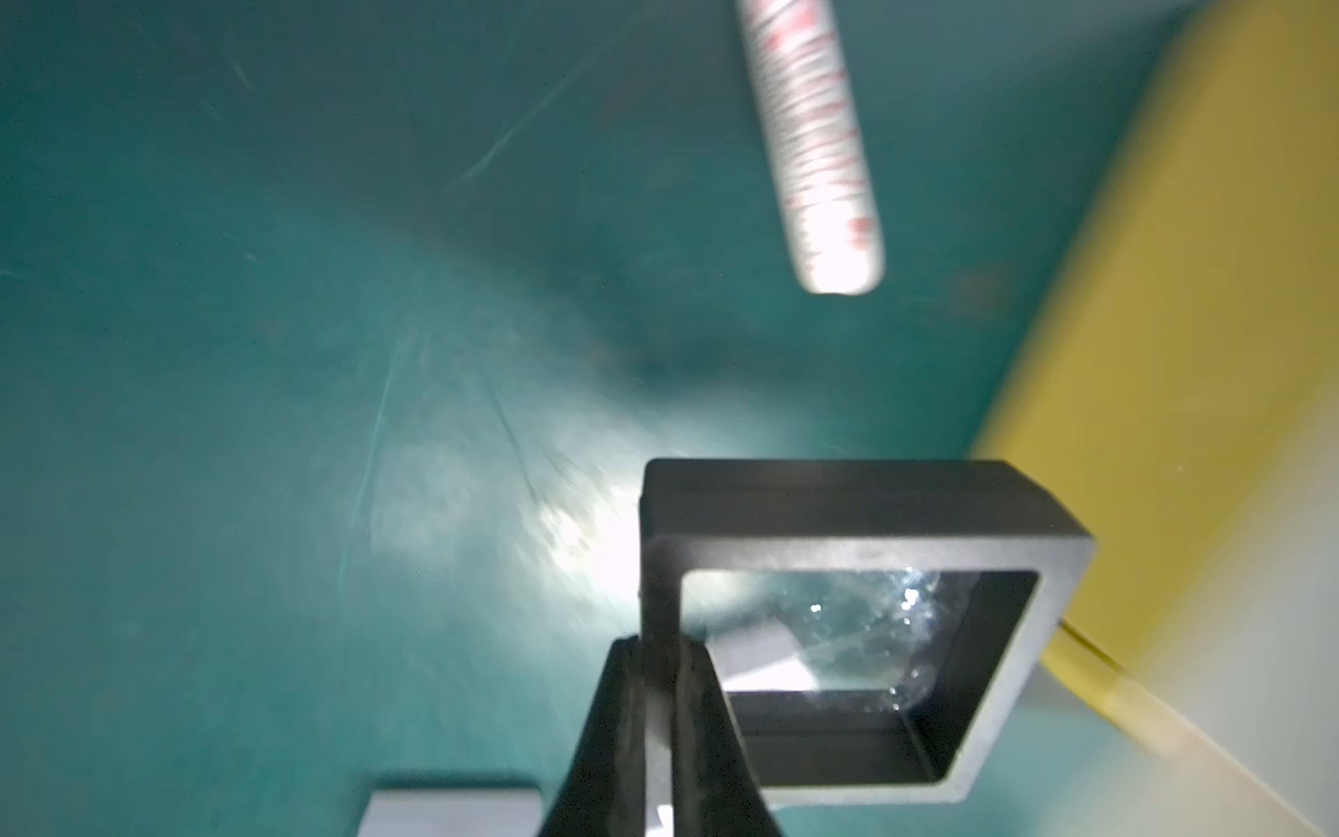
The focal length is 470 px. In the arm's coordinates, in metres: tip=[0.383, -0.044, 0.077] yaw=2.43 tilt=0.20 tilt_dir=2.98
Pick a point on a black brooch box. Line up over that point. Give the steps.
Black brooch box: pixel (855, 551)
Where the gripper would land: (664, 673)
Gap right in the picture ≈ 0.028 m
Gap up in the picture ≈ 0.035 m
Picture right, in the arm's axes = (cos(yaw), sin(yaw)) = (cos(2.43), sin(2.43)) = (-0.757, 0.653)
Picture up, in the arm's axes = (-sin(yaw), cos(yaw)) = (-0.653, -0.757)
Move = gap right × picture right + gap up × picture up = 0.028 × (-0.757, 0.653) + 0.035 × (-0.653, -0.757) = (-0.044, -0.008) m
Goal = tip + move = (0.383, -0.044) + (-0.044, -0.008) = (0.339, -0.052) m
Distance to move = √((-0.044)² + (-0.008)²) = 0.045 m
Already lined up (within 0.02 m)? 0.045 ≥ 0.02, so no
